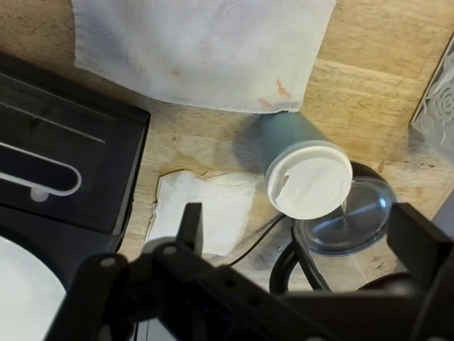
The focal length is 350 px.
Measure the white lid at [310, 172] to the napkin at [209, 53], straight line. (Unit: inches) 7.1 inches.
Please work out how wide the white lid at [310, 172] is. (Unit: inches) 3.4 inches.
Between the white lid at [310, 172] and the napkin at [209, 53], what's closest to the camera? The white lid.
